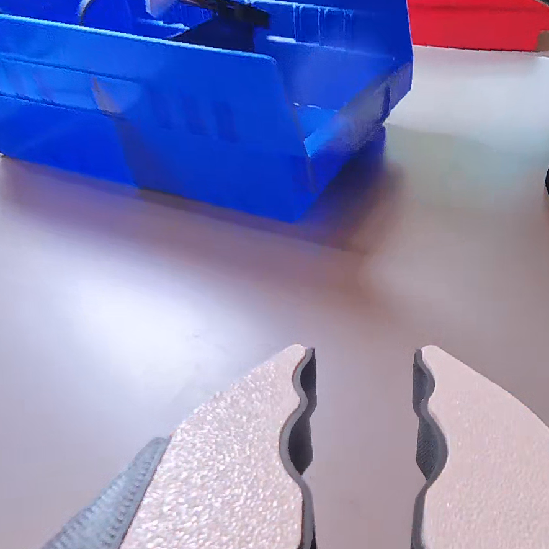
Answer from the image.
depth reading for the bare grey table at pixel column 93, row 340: 28.7 cm
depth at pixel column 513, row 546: 6.1 cm
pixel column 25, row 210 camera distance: 40.4 cm
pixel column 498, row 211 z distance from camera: 35.5 cm
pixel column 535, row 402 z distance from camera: 21.5 cm
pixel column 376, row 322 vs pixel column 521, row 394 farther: pixel column 376, row 322
